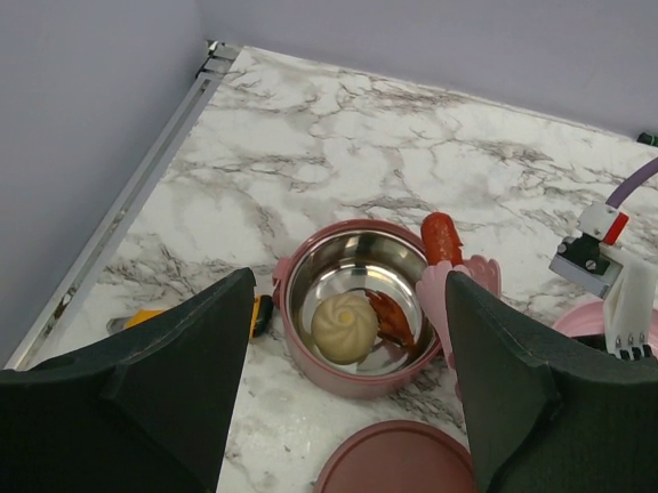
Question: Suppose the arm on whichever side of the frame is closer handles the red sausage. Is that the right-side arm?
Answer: Yes

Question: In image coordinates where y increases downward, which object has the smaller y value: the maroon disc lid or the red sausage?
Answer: The red sausage

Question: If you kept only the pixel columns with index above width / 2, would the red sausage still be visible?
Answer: Yes

